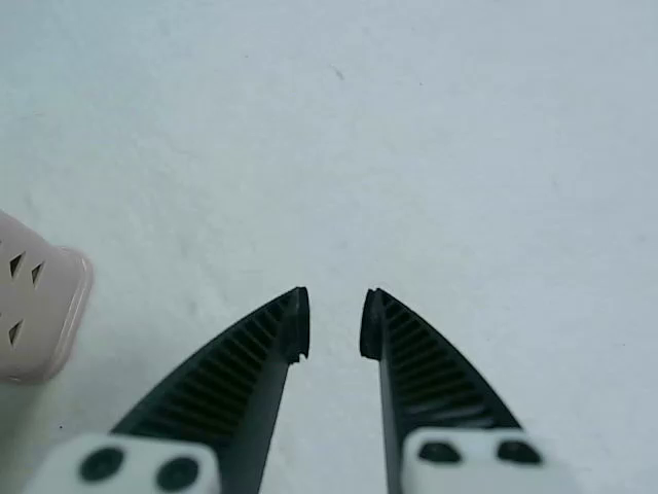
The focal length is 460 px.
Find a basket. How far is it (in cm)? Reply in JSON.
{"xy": [36, 309], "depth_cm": 21.5}
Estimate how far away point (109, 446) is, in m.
0.08
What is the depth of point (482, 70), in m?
0.33
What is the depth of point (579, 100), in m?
0.33
